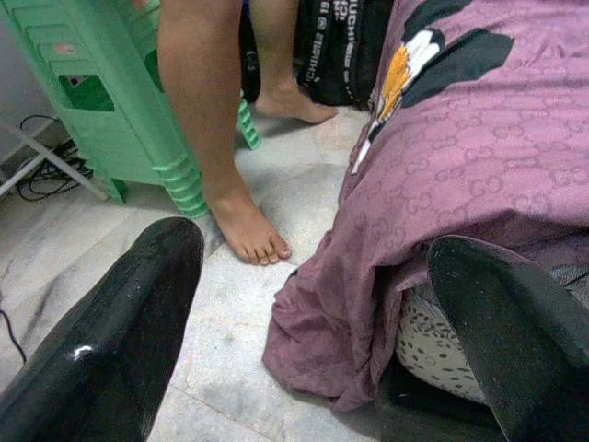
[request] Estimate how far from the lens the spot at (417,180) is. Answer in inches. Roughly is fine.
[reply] 8
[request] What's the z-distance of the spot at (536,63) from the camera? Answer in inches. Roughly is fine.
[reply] 10
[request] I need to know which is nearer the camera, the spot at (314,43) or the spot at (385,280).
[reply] spot at (385,280)
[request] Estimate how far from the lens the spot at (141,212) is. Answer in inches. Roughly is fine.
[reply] 38
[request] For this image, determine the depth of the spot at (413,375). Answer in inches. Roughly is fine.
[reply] 14
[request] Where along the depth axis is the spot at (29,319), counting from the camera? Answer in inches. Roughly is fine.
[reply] 32
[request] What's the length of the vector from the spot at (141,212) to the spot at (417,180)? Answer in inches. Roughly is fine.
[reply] 35
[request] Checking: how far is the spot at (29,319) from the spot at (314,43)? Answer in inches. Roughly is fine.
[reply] 38
